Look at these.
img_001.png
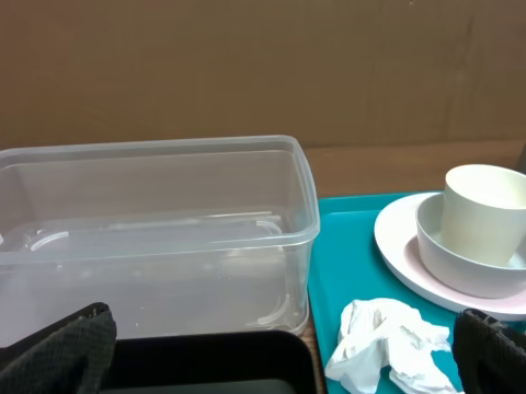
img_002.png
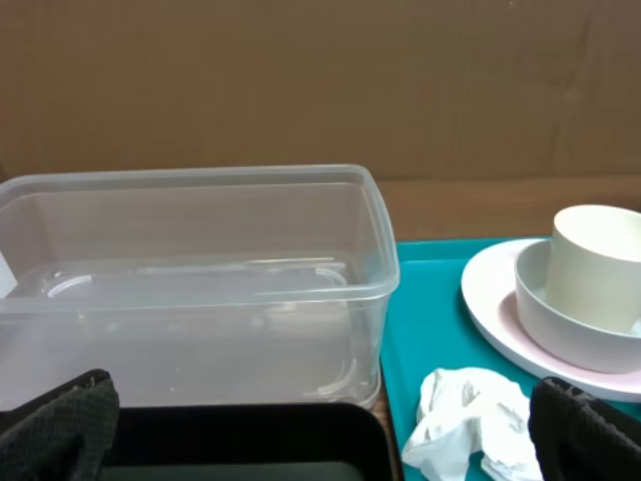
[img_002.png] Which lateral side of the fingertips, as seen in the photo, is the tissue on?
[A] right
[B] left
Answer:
A
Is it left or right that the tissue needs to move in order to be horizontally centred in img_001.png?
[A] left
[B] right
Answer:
A
